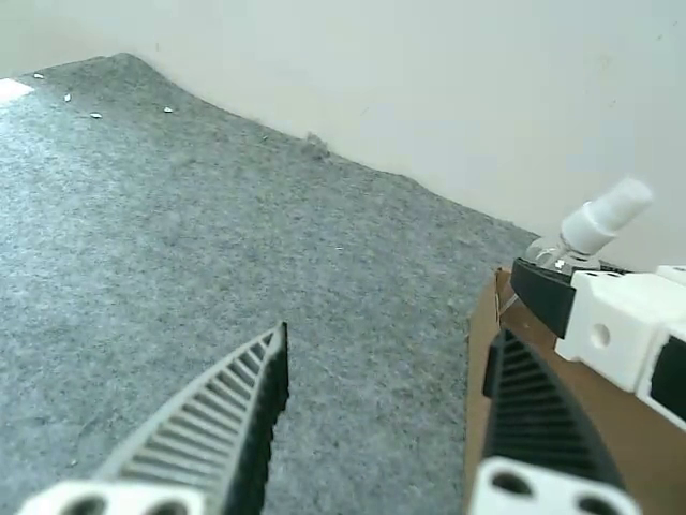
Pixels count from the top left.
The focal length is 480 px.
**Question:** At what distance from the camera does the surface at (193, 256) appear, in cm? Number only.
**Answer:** 33.9

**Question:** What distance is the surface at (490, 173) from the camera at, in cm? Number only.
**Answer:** 46.0

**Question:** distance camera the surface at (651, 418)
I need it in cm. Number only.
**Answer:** 30.6

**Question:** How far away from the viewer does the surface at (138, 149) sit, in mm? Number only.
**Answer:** 431

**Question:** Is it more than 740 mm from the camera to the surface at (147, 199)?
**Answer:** No.

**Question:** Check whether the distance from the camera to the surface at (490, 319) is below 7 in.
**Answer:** No.

